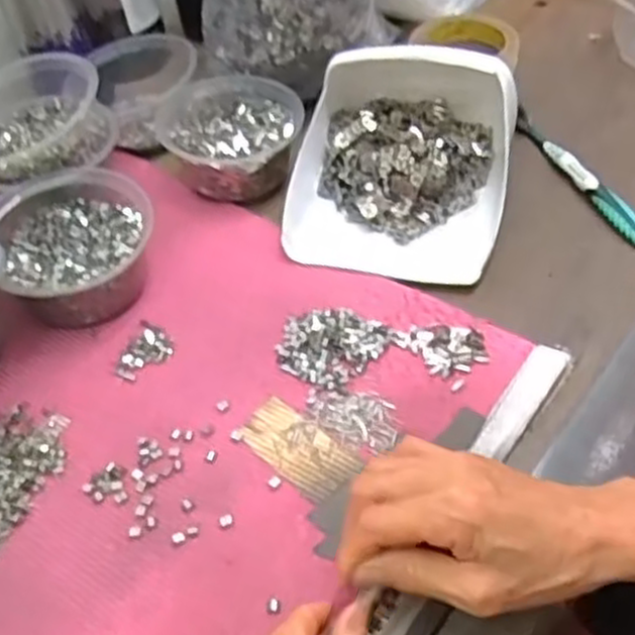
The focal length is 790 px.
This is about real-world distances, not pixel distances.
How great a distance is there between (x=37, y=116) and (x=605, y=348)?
450 mm

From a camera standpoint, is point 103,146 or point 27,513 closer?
point 27,513

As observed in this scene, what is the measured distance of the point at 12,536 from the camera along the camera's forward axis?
0.44 meters

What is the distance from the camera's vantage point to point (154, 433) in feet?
1.55

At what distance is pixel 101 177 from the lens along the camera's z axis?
55.1 cm

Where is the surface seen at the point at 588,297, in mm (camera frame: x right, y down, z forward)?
(180, -13, 521)

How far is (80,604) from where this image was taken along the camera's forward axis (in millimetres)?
409

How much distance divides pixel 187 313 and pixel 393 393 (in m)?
0.16

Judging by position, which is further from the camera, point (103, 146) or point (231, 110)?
point (231, 110)

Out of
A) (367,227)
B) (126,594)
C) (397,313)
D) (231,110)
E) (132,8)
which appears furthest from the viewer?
(132,8)

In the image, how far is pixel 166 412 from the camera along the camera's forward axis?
0.48 meters

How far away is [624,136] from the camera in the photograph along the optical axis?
2.082 feet

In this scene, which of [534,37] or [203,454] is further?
[534,37]

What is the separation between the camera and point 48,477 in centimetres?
45.9

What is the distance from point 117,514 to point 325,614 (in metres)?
0.15

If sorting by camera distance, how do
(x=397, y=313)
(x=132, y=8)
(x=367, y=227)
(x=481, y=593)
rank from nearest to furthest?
(x=481, y=593) → (x=397, y=313) → (x=367, y=227) → (x=132, y=8)

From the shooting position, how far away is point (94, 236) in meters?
0.55

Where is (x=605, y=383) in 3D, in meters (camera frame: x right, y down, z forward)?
(0.174, 0.040, 0.474)

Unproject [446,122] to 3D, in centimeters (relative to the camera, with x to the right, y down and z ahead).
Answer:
(10.1, -15.2, 61.3)

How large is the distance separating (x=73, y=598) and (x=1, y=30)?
1.592ft

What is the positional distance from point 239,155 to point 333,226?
0.287 feet

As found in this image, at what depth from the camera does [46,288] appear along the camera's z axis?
19.42 inches

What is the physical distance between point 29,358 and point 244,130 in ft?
0.78
